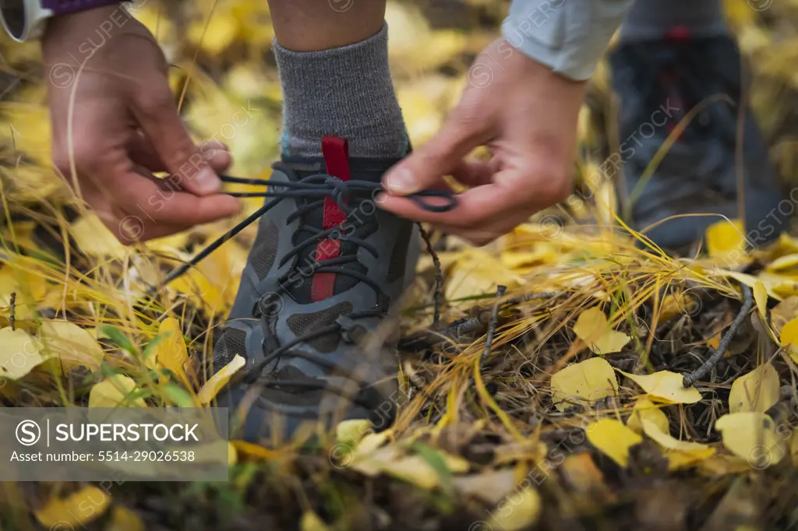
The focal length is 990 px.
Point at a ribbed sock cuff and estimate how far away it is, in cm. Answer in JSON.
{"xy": [340, 100], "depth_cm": 61.9}
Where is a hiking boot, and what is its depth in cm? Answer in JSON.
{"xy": [319, 304], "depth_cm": 60.3}
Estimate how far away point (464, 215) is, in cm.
55.9
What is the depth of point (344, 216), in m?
0.620
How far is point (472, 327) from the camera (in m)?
0.627
